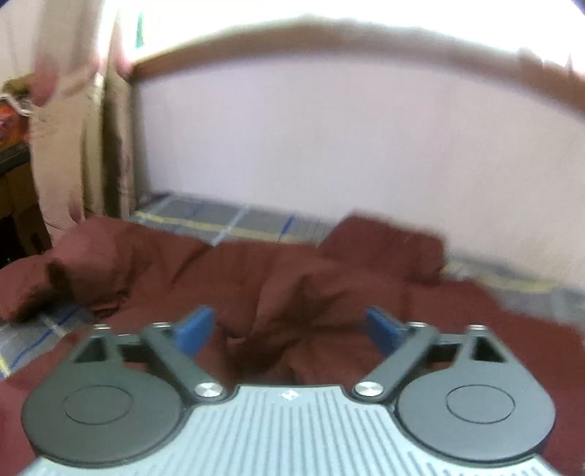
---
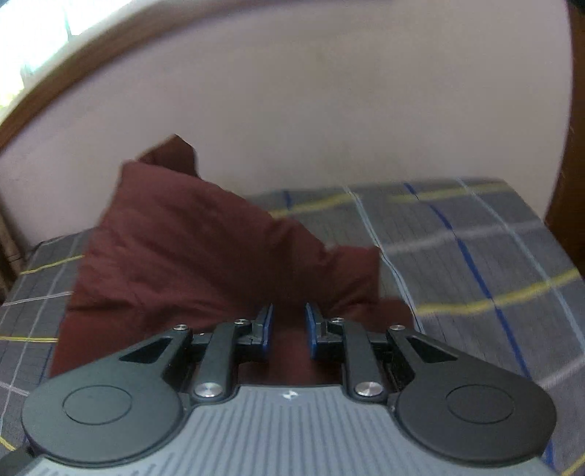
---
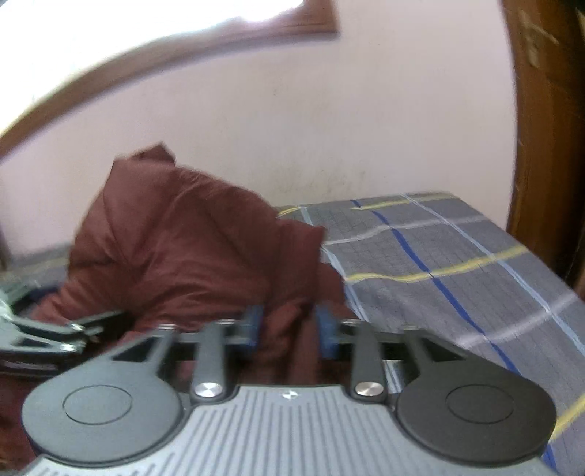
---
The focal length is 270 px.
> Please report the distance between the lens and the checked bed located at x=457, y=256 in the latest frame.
Approximately 29.6 cm
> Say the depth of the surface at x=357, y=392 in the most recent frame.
Approximately 5.5 cm
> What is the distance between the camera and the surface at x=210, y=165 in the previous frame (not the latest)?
Approximately 44.6 cm
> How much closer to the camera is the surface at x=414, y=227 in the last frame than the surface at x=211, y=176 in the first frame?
23.9 cm
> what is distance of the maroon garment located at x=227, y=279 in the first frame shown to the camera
Approximately 33.1 cm
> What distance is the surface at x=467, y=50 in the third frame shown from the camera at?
Approximately 40.3 cm
